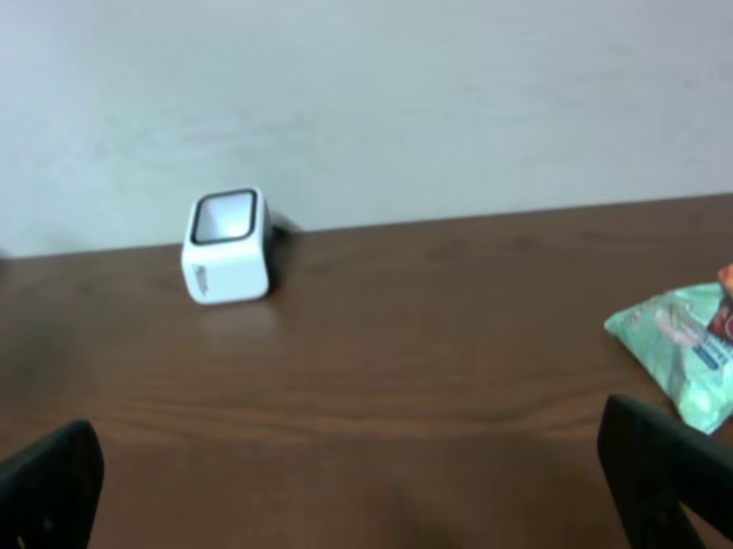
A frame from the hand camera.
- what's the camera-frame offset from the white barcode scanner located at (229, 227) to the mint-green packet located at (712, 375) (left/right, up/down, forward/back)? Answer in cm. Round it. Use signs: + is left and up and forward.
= (-35, -11, -24)
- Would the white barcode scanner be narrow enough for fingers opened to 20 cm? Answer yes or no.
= Yes.
